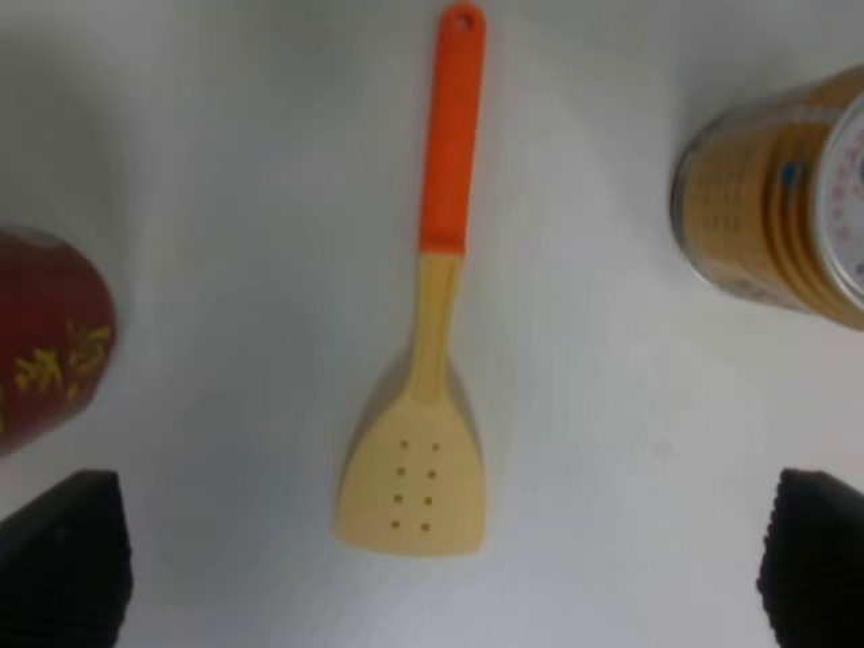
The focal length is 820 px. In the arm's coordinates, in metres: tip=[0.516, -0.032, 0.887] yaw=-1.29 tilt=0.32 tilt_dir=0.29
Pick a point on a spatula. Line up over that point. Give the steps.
Spatula: at (435, 339)
Going straight down, the gripper lands at: (430, 393)
Error right in the image ≈ 0.002 m
Error up in the image ≈ 0.016 m
Image right, in the arm's axes = (cos(yaw), sin(yaw)) = (cos(-1.29), sin(-1.29)) = (0.277, -0.961)
Image up, in the arm's axes = (-sin(yaw), cos(yaw)) = (0.961, 0.277)
Move = error right * image right + error up * image up = 0.002 * (0.277, -0.961) + 0.016 * (0.961, 0.277) = (0.016, 0.003) m
Goal = tip + move = (0.516, -0.032) + (0.016, 0.003) = (0.532, -0.029) m
Distance to move = sqrt(0.016^2 + 0.003^2) = 0.016 m
Lined up to begin with (within 0.02 m)? 0.016 < 0.02, so yes
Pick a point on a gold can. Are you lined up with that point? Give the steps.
Gold can: at (789, 203)
Going straight down, the gripper lands at: (430, 393)
Error right in the image ≈ 0.075 m
Error up in the image ≈ 0.052 m
Image right, in the arm's axes = (cos(yaw), sin(yaw)) = (cos(-1.29), sin(-1.29)) = (0.277, -0.961)
Image up, in the arm's axes = (-sin(yaw), cos(yaw)) = (0.961, 0.277)
Move = error right * image right + error up * image up = 0.075 * (0.277, -0.961) + 0.052 * (0.961, 0.277) = (0.071, -0.058) m
Goal = tip + move = (0.516, -0.032) + (0.071, -0.058) = (0.587, -0.090) m
Distance to move = sqrt(0.071^2 + (-0.058)^2) = 0.092 m
Lined up (within 0.02 m)? 0.092 >= 0.02, so no
